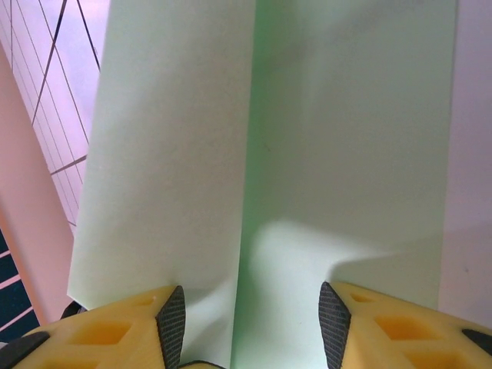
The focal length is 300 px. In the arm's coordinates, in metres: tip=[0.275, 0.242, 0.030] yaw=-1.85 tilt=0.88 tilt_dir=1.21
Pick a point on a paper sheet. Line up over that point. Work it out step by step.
Paper sheet: at (159, 222)
Where the gripper would land: (296, 272)
Offset right in the image ≈ -0.027 m
Offset up in the image ≈ 0.021 m
Image right, in the arm's axes = (cos(yaw), sin(yaw)) = (cos(-1.85), sin(-1.85)) = (-0.276, -0.961)
Image up, in the arm's axes = (-sin(yaw), cos(yaw)) = (0.961, -0.276)
Move = offset right × image right + offset up × image up = -0.027 × (-0.276, -0.961) + 0.021 × (0.961, -0.276) = (0.028, 0.020) m
Target = tip + move = (0.275, 0.242) + (0.028, 0.020) = (0.303, 0.262) m
Length of the move = √(0.028² + 0.020²) = 0.034 m
Lined up to begin with (within 0.02 m)? 0.034 ≥ 0.02, so no
